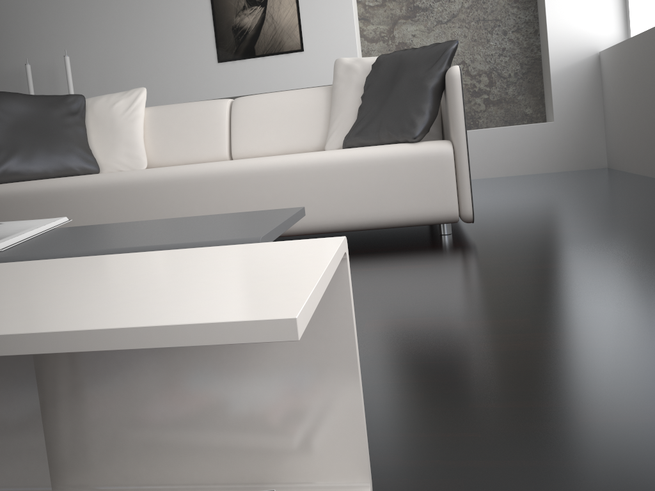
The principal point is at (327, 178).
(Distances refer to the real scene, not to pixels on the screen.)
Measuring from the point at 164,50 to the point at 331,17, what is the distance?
4.82ft

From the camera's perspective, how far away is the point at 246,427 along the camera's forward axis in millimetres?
676

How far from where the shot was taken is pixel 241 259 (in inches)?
22.5

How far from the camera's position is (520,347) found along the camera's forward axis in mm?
1064

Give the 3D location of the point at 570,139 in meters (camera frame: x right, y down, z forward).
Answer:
(1.85, -0.29, 4.29)

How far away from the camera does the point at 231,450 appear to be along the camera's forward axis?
0.68 meters

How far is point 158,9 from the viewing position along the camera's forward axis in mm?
4802

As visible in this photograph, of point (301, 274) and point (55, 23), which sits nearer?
point (301, 274)

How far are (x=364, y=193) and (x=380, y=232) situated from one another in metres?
0.35

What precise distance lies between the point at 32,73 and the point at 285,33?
7.75 ft

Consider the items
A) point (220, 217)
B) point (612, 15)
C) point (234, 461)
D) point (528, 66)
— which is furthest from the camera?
point (528, 66)

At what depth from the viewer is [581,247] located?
1813 mm

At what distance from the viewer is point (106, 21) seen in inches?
193

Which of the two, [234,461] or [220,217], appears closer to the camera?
[234,461]

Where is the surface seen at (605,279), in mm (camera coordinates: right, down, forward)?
(708, 259, 1435)

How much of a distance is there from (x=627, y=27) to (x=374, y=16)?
1.93 metres

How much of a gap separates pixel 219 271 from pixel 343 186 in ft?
5.53

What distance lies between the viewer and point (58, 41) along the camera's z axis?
499cm

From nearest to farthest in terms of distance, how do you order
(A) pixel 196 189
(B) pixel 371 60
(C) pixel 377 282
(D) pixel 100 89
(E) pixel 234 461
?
(E) pixel 234 461, (C) pixel 377 282, (A) pixel 196 189, (B) pixel 371 60, (D) pixel 100 89

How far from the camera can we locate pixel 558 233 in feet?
6.75

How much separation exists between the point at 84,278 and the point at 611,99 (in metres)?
4.19

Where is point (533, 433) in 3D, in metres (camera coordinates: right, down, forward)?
(0.28, 0.35, 0.77)

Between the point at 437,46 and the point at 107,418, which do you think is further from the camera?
the point at 437,46
